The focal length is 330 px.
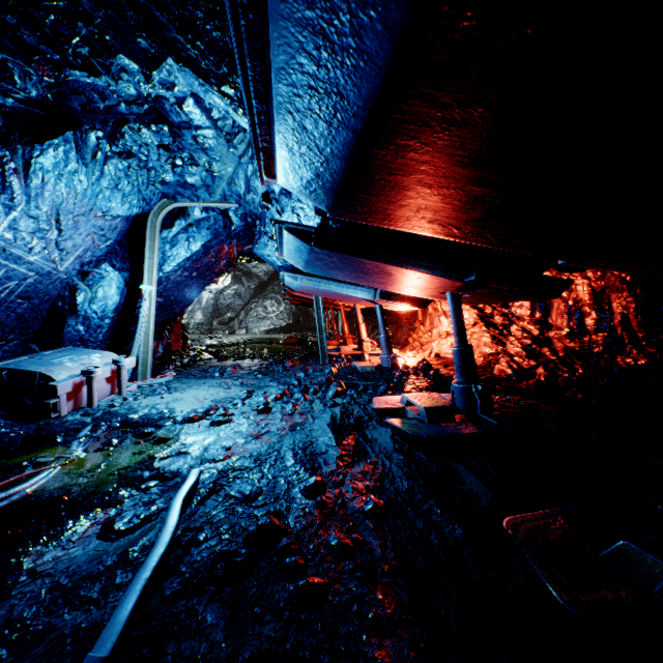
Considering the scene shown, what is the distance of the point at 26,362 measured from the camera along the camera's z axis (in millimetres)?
5070

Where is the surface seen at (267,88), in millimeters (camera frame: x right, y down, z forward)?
(-204, -778, 1062)

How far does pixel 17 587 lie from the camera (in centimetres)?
177

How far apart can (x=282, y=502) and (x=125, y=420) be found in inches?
133

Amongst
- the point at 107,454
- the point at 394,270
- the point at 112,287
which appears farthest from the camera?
the point at 112,287

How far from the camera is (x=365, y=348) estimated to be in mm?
9812

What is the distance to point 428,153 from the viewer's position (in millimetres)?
1065

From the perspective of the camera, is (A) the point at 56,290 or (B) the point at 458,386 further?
(A) the point at 56,290

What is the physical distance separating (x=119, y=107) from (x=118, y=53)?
3027mm

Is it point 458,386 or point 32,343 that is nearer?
point 458,386

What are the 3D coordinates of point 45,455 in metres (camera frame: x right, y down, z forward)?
(-3.11, 1.34, 3.60)

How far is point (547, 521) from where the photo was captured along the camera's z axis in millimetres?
1906

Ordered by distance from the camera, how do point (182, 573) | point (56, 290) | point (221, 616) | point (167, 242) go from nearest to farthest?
point (221, 616) < point (182, 573) < point (56, 290) < point (167, 242)

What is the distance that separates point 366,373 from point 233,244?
14.3 ft

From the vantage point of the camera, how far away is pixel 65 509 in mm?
2553

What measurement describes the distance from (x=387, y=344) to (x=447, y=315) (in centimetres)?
251

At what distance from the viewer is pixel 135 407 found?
16.9ft

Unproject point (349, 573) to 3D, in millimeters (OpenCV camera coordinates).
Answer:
(97, 1293, 1771)

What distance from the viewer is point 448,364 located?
7590 millimetres

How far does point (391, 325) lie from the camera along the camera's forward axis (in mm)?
14102

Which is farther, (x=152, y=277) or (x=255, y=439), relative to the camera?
(x=152, y=277)

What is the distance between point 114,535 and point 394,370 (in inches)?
209

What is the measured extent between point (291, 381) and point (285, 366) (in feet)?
4.72
